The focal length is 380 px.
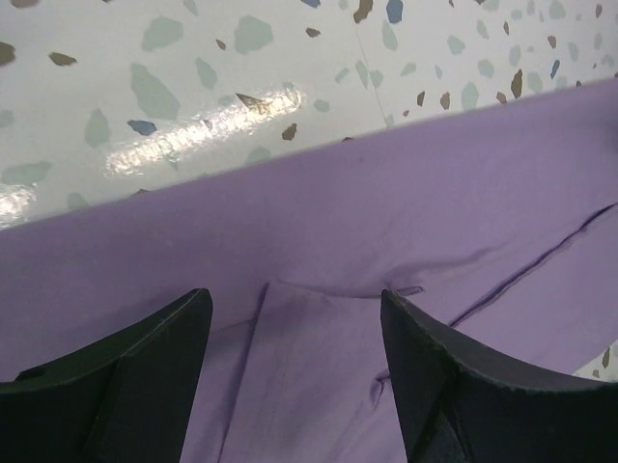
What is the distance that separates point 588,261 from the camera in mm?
326

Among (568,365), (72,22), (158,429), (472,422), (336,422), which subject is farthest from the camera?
(568,365)

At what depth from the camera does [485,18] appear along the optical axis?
0.25 metres

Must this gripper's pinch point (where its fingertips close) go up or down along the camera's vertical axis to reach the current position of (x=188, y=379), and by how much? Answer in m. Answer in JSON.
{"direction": "down", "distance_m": 0.022}

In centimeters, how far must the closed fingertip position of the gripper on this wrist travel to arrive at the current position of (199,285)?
5.8

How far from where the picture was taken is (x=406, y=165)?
0.751 feet

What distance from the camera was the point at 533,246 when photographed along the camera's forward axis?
0.951 ft

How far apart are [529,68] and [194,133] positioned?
0.25m

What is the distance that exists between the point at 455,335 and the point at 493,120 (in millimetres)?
213

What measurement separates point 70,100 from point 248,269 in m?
0.11

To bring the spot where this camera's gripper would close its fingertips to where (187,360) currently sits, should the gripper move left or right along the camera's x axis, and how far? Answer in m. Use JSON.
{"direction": "left", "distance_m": 0.032}

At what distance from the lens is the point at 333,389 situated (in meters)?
0.22

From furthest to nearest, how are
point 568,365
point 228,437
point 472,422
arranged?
1. point 568,365
2. point 228,437
3. point 472,422

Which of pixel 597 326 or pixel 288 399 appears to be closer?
pixel 288 399

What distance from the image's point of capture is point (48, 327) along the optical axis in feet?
0.51

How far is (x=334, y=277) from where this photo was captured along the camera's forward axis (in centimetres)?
21.3

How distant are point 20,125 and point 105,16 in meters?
0.06

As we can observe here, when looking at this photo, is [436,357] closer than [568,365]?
Yes

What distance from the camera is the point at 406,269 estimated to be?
0.772ft

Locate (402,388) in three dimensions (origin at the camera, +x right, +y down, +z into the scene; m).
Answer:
(0.027, 0.047, 0.115)

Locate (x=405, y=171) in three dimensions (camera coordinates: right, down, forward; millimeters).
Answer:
(55, -39, 229)

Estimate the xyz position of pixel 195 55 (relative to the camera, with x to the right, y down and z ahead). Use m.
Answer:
(-0.055, -0.083, 0.173)

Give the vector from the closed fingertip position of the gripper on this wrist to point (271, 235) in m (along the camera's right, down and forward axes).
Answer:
(-0.014, -0.024, 0.047)

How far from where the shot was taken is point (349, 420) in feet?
0.74

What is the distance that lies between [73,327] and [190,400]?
0.244 feet

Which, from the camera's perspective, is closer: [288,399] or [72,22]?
[72,22]

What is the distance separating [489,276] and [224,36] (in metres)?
0.23
